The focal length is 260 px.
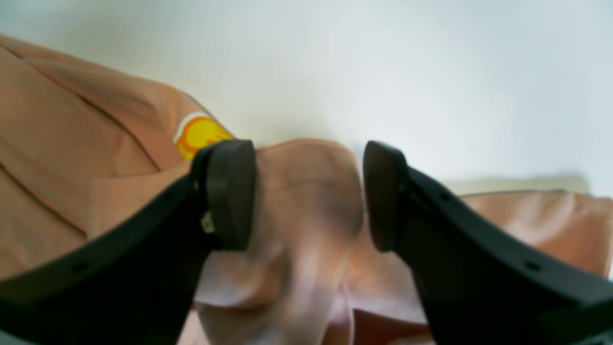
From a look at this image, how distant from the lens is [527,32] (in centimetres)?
13.1

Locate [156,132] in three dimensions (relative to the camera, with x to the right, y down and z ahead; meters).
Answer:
(-0.087, -0.023, 0.152)

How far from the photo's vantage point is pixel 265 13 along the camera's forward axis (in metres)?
0.149

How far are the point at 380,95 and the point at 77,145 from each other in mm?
185

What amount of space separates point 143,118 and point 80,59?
0.063 m

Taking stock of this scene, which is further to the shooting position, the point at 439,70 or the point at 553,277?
the point at 439,70

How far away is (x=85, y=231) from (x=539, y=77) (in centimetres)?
26.6

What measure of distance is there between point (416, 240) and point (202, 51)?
5.98 inches

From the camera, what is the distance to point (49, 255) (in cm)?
16.3

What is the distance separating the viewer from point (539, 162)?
12.9cm

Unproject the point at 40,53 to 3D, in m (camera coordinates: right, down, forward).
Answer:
(-0.171, -0.076, 0.165)

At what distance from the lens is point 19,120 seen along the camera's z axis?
16.8 cm

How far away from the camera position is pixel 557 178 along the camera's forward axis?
128 millimetres

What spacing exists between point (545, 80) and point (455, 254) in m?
0.125

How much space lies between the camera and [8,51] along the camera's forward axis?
0.555ft

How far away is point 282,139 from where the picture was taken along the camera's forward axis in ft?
0.481

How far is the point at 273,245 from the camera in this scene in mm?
118

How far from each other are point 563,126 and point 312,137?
12.5 cm

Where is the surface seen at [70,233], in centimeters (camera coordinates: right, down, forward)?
(-14.7, 3.8, 16.1)

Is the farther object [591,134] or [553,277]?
[591,134]

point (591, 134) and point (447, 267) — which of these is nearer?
point (447, 267)
